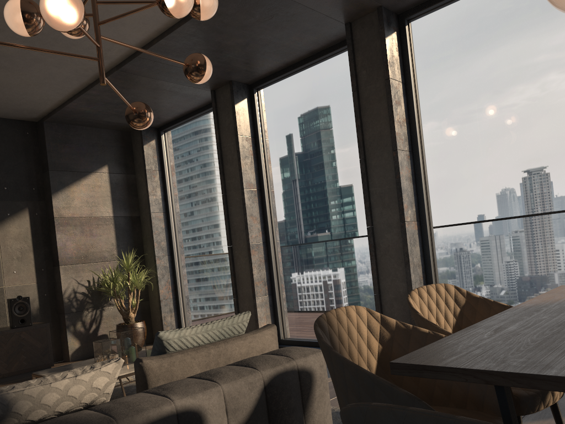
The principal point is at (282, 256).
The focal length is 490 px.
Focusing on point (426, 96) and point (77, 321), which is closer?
point (426, 96)

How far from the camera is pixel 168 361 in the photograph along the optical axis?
199cm

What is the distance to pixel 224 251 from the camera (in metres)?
6.13

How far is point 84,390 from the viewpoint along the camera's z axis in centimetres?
164

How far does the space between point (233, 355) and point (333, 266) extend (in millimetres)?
2876

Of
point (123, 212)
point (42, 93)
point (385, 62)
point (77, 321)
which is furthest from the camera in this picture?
point (123, 212)

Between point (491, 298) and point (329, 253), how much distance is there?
1.66m

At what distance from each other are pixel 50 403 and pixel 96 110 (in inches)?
199

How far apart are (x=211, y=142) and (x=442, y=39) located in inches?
121

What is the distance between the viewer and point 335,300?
4986 mm

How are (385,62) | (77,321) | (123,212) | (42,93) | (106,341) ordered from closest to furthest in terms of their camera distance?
(106,341) < (385,62) < (42,93) < (77,321) < (123,212)

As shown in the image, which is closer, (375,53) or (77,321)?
(375,53)

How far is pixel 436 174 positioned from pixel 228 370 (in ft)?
9.50

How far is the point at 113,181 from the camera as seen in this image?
21.9 ft

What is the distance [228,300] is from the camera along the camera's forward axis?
615 centimetres

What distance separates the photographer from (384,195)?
13.8 feet

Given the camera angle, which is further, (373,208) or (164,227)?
(164,227)

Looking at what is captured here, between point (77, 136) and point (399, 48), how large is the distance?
4.27 metres

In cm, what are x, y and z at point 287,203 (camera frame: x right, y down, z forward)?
(6, -58, 534)

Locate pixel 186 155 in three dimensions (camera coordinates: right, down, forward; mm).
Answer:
(-1288, -1354, 6518)

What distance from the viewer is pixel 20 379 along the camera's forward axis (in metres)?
5.33

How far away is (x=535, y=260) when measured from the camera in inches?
144

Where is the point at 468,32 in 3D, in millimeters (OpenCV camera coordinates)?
(1475, -1777, 3871)
